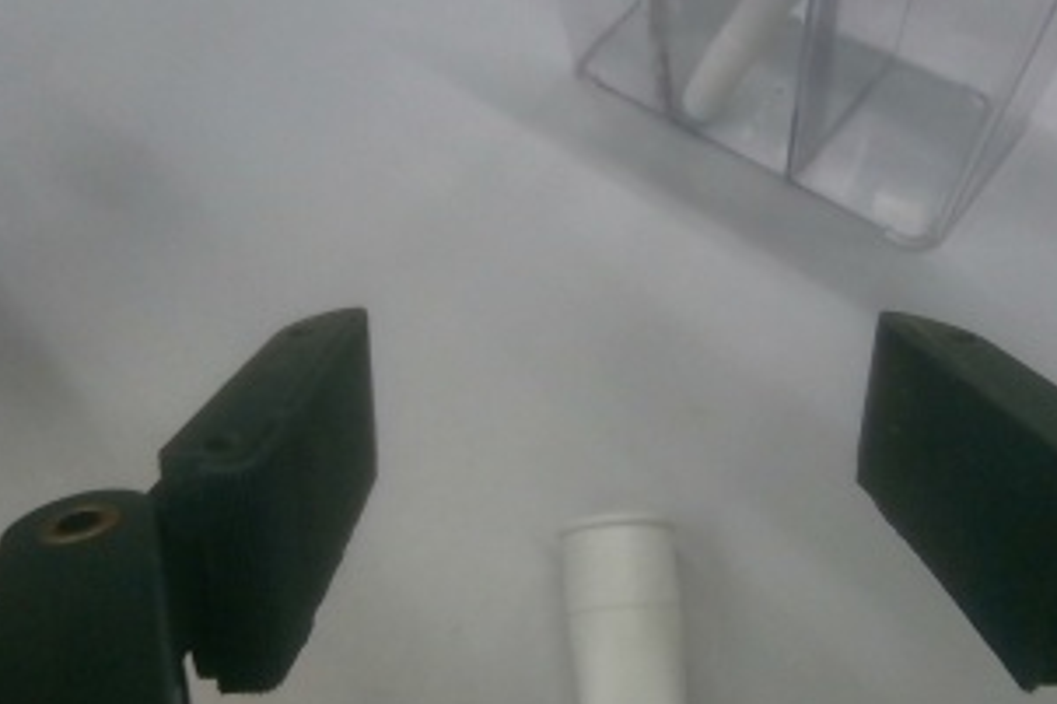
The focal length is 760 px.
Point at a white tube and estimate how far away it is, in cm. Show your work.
Pixel: (617, 544)
Edges: (572, 627), (676, 616)
Apparent size = √((676 − 572)² + (627 − 616)²) = 105 px
Physical size ≈ 2.1 cm
Depth = focal length × physical size / apparent size = 760 × 2.1 / 105 = 15.2 cm
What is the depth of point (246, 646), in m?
0.068
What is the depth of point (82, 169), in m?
0.274
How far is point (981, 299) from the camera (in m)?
0.193
